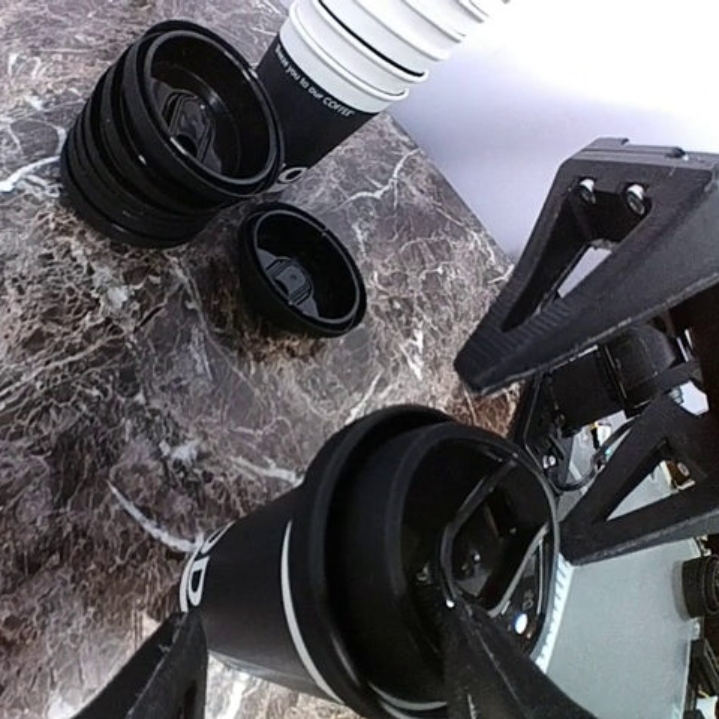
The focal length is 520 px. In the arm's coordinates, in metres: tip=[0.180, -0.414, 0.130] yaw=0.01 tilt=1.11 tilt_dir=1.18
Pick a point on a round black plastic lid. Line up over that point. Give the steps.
Round black plastic lid: at (301, 280)
Where the gripper would land: (314, 634)
Error right in the picture ≈ 0.069 m, ignoring height (the point only appears left of the landing spot because of the viewpoint)
Error up in the picture ≈ 0.198 m
Picture right, in the arm's axes = (cos(yaw), sin(yaw)) = (cos(0.01), sin(0.01)) = (1.000, 0.010)
Picture up, in the arm's axes = (-sin(yaw), cos(yaw)) = (-0.010, 1.000)
Move = error right × picture right + error up × picture up = 0.069 × (1.000, 0.010) + 0.198 × (-0.010, 1.000) = (0.067, 0.199) m
New position = tip + move = (0.180, -0.414) + (0.067, 0.199) = (0.247, -0.215) m
Distance to move = √(0.067² + 0.199²) = 0.210 m
Lined up before the move (within 0.02 m)? 0.210 ≥ 0.02, so no
